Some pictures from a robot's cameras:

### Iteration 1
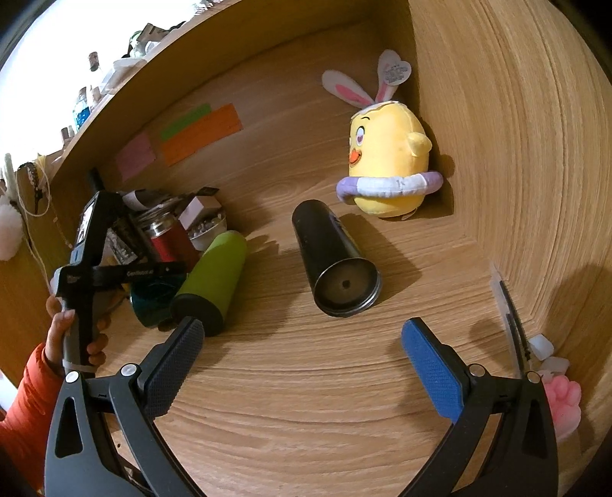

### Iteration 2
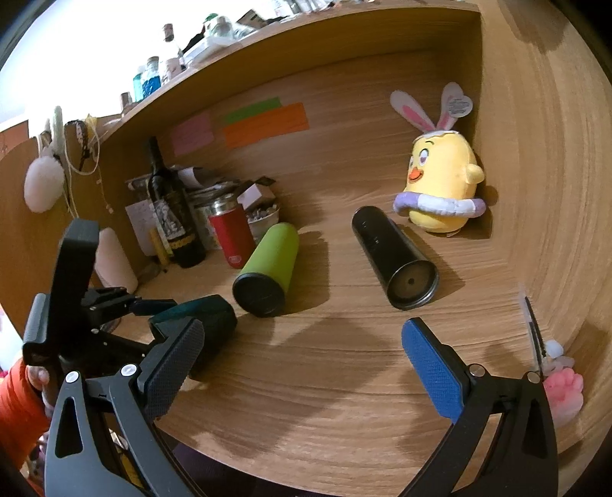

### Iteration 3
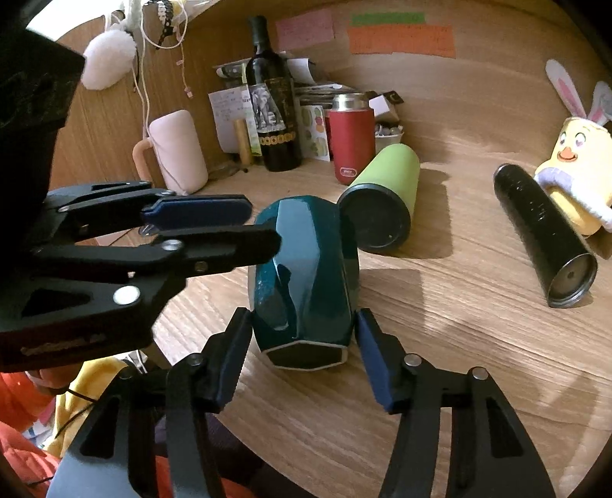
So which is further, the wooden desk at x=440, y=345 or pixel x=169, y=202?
The wooden desk at x=440, y=345
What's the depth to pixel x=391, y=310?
16cm
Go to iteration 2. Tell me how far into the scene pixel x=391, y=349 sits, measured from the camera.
20cm
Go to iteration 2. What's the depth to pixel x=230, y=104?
46cm
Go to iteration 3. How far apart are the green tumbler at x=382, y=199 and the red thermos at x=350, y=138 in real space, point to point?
15cm
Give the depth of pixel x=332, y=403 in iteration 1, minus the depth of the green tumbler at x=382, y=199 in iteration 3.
-3cm
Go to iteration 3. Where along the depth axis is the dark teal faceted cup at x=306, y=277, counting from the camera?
11cm
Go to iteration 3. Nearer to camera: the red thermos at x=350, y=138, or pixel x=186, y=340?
Pixel x=186, y=340
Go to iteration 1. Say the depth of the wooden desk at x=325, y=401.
15cm
